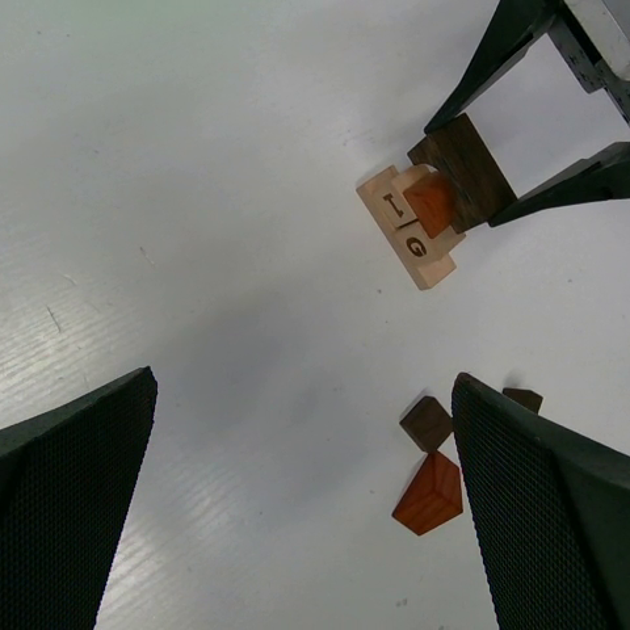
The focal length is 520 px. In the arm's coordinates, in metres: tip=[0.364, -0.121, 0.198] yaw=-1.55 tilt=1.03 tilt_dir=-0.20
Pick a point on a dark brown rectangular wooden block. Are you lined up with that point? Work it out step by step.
Dark brown rectangular wooden block: pixel (456, 150)
Where the gripper would land if lowered straight down: (212, 375)
Offset right in the image: about 0.120 m
Offset up in the image: about 0.129 m
Image right, in the arm's axes = (cos(yaw), sin(yaw)) = (cos(-1.55), sin(-1.55)) = (0.021, -1.000)
Image up, in the arm's axes = (-sin(yaw), cos(yaw)) = (1.000, 0.021)
Move = offset right * image right + offset up * image up = 0.120 * (0.021, -1.000) + 0.129 * (1.000, 0.021) = (0.132, -0.117) m
Target = tip + move = (0.364, -0.121) + (0.132, -0.117) = (0.496, -0.238) m
Length of the move = sqrt(0.132^2 + (-0.117)^2) = 0.176 m
Lined up (within 0.02 m)? 0.176 >= 0.02, so no
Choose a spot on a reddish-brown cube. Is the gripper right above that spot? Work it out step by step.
Reddish-brown cube: pixel (432, 502)
Where the gripper would land if lowered straight down: (212, 375)
Offset right in the image: about 0.149 m
Offset up in the image: about -0.085 m
Image right, in the arm's axes = (cos(yaw), sin(yaw)) = (cos(-1.55), sin(-1.55)) = (0.021, -1.000)
Image up, in the arm's axes = (-sin(yaw), cos(yaw)) = (1.000, 0.021)
Move = offset right * image right + offset up * image up = 0.149 * (0.021, -1.000) + (-0.085) * (1.000, 0.021) = (-0.082, -0.151) m
Target = tip + move = (0.364, -0.121) + (-0.082, -0.151) = (0.282, -0.272) m
Length of the move = sqrt((-0.082)^2 + (-0.151)^2) = 0.172 m
Lined up (within 0.02 m)? 0.172 >= 0.02, so no
